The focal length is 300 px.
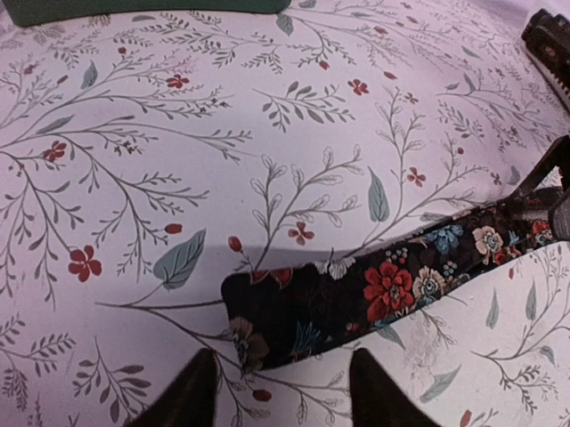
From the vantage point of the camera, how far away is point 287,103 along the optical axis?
186mm

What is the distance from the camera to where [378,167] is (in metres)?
0.177

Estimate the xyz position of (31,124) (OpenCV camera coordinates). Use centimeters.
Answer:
(-16.8, -5.7, 15.0)

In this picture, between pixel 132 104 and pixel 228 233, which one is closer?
pixel 228 233

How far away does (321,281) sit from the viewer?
123 millimetres

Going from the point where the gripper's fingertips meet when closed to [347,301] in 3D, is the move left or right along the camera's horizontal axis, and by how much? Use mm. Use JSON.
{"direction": "right", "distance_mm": 27}

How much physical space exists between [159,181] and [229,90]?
76 mm

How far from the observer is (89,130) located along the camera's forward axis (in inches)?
6.10

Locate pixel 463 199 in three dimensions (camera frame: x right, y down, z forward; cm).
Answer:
(12.2, -0.6, 18.0)

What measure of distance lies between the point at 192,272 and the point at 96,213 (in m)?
0.061

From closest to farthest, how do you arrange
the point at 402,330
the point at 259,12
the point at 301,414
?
the point at 301,414 → the point at 402,330 → the point at 259,12

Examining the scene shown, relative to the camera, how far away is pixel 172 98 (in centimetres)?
17.4

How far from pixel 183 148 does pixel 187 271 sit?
0.226 ft

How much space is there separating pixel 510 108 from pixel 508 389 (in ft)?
0.881

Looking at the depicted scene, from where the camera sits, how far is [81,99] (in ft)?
0.537

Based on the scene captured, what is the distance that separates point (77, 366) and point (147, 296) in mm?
50

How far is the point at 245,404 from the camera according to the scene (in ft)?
0.371

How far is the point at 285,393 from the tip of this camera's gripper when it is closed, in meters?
0.039

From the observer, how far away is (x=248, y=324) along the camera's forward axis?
0.098 metres

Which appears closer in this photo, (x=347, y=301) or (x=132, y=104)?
(x=347, y=301)

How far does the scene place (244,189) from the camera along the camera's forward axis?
0.156 metres

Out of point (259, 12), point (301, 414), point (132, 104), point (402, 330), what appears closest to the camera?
point (301, 414)

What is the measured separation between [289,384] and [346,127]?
151 mm

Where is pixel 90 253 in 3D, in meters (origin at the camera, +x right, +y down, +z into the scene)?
(-0.094, 0.022, 0.128)

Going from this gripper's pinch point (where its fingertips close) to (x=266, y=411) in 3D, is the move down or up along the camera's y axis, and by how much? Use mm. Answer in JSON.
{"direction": "down", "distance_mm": 37}

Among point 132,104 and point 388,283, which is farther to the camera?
point 132,104

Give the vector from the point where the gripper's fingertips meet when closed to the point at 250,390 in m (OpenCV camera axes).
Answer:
(-0.014, 0.027, 0.023)
